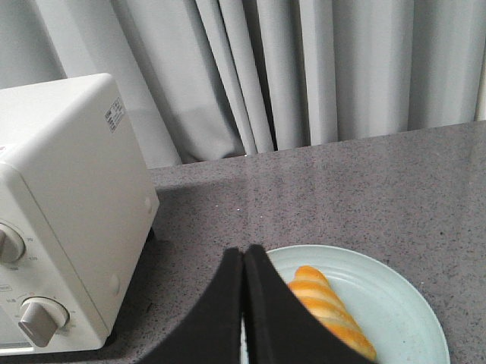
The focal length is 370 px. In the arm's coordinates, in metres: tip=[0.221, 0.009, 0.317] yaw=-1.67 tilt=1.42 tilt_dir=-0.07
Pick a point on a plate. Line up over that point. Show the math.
Plate: at (395, 304)
Going straight down, the gripper lands: below the image
Gap right in the image ≈ 0.094 m
Gap up in the image ≈ 0.141 m
Image right, in the arm's axes = (cos(yaw), sin(yaw)) = (cos(-1.67), sin(-1.67)) = (-0.099, -0.995)
Image up, in the arm's axes = (-sin(yaw), cos(yaw)) = (0.995, -0.099)
Move = gap right × image right + gap up × image up = 0.094 × (-0.099, -0.995) + 0.141 × (0.995, -0.099) = (0.131, -0.107) m
Goal = tip + move = (0.221, 0.009) + (0.131, -0.107) = (0.352, -0.098) m
Distance to move = √(0.131² + (-0.107)²) = 0.169 m
Lined up already (within 0.02 m)? 0.169 ≥ 0.02, so no
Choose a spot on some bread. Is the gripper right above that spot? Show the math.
Bread: at (330, 307)
Going straight down, the gripper lands: below the image
Gap right in the image ≈ 0.036 m
Gap up in the image ≈ 0.119 m
Image right, in the arm's axes = (cos(yaw), sin(yaw)) = (cos(-1.67), sin(-1.67)) = (-0.099, -0.995)
Image up, in the arm's axes = (-sin(yaw), cos(yaw)) = (0.995, -0.099)
Move = gap right × image right + gap up × image up = 0.036 × (-0.099, -0.995) + 0.119 × (0.995, -0.099) = (0.115, -0.048) m
Goal = tip + move = (0.221, 0.009) + (0.115, -0.048) = (0.336, -0.039) m
Distance to move = √(0.115² + (-0.048)²) = 0.125 m
Lined up (within 0.02 m)? 0.125 ≥ 0.02, so no
